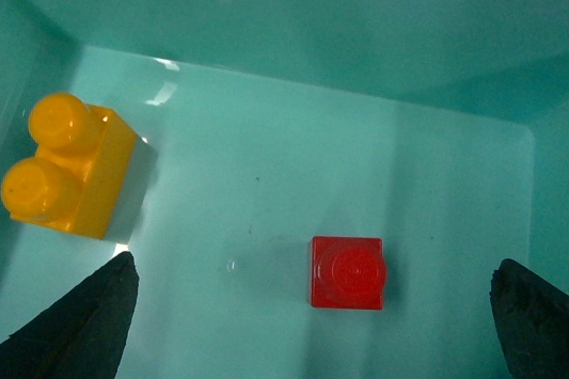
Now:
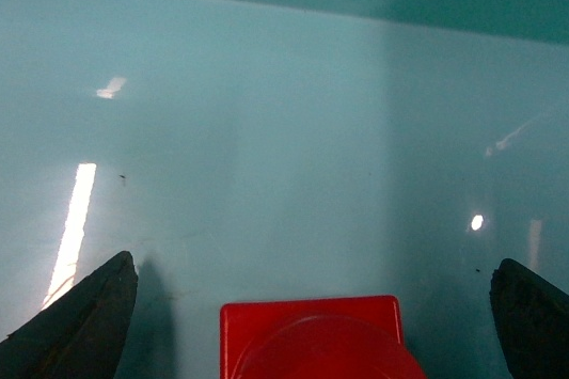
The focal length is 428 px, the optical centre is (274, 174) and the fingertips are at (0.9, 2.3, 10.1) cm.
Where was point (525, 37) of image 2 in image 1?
[476, 114]
